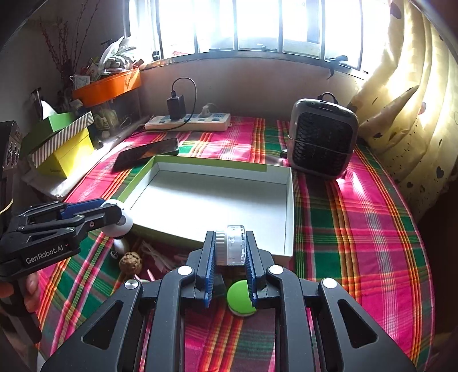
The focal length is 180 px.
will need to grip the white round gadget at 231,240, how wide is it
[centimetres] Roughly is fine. 2 cm.
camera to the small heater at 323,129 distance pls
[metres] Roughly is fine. 0.23 m.
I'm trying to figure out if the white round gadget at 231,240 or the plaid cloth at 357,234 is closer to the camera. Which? The white round gadget.
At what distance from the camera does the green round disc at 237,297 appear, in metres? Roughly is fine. 0.14 m.
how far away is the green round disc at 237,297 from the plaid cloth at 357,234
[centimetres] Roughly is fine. 19 cm.
